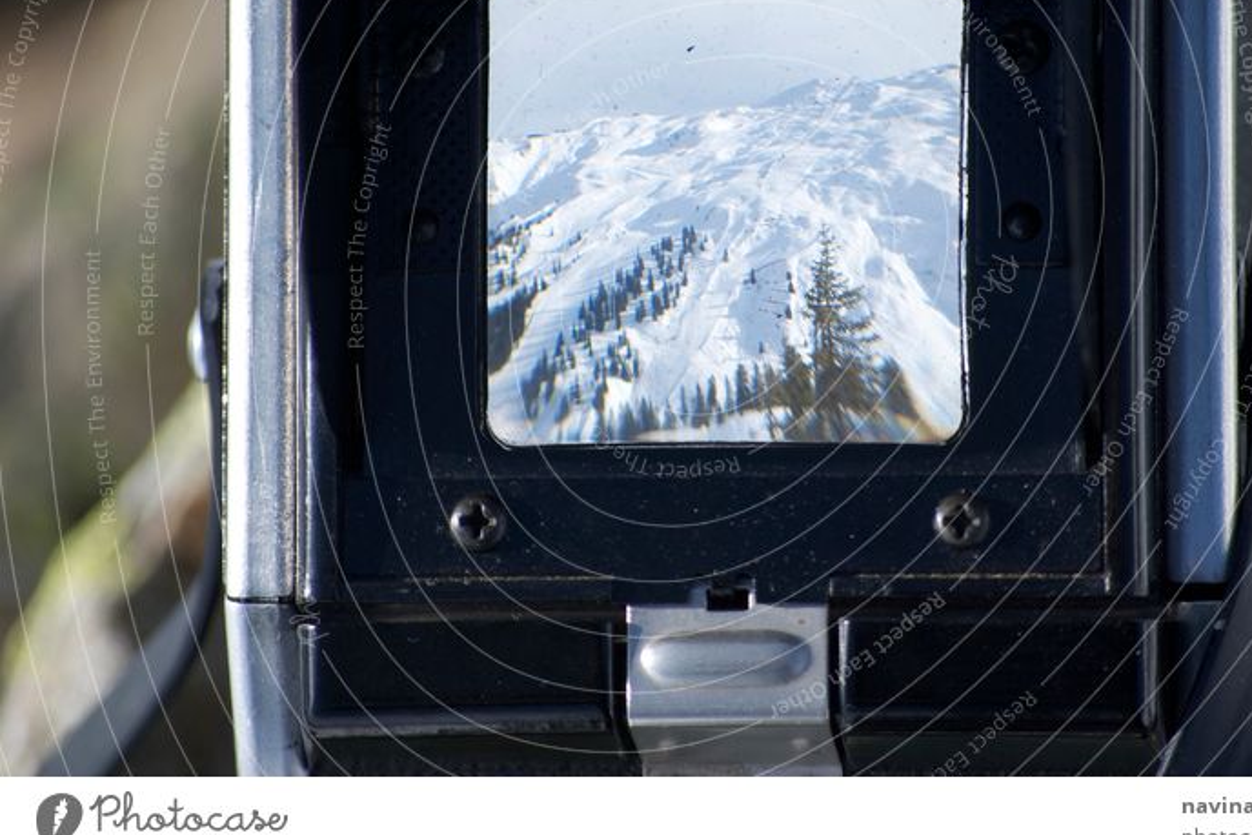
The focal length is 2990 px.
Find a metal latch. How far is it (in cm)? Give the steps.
Location: (730, 690)
Endpoints: (626, 675), (828, 704)
Apparent size = √((828 - 626)² + (704 - 675)²) = 204 px
Real size ≈ 2.2 cm
Distance from the camera = focal length × real size / apparent size = 2990 × 2.2 / 204 = 32.2 cm
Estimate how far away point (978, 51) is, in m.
0.323
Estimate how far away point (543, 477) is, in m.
0.324
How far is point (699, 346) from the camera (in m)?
0.322
